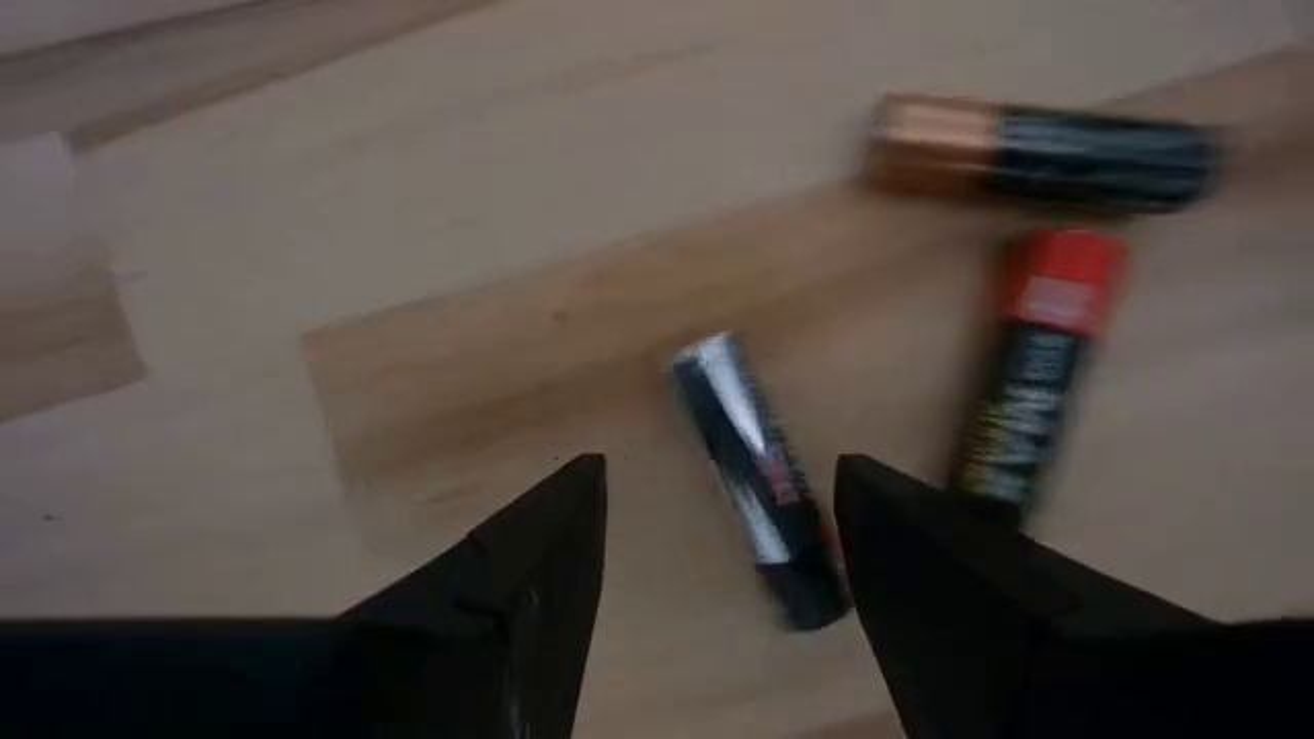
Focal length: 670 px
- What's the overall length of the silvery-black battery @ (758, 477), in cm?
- I'd put the silvery-black battery @ (758, 477) at 5.5 centimeters.
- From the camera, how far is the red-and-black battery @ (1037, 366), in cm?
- About 10.4 centimeters.
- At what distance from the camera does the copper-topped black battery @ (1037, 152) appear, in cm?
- Maybe 9.9 centimeters.
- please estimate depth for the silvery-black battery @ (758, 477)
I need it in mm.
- The depth is 111 millimeters.
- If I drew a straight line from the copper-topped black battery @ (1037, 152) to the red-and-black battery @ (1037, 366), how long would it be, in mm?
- 32 millimeters
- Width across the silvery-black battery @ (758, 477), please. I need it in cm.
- Around 1.3 centimeters, I'd say.
